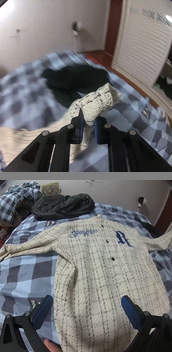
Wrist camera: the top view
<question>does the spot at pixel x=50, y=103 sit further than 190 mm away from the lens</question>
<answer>yep</answer>
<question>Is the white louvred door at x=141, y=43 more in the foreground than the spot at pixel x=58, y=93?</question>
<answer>nope</answer>
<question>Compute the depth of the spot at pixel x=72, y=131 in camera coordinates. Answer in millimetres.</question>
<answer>approximately 68 mm</answer>
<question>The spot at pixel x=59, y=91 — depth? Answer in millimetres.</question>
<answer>approximately 434 mm</answer>
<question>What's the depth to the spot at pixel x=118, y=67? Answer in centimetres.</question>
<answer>approximately 163.4 cm</answer>
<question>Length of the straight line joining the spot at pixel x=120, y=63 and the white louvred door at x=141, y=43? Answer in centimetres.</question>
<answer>approximately 63.9 cm</answer>
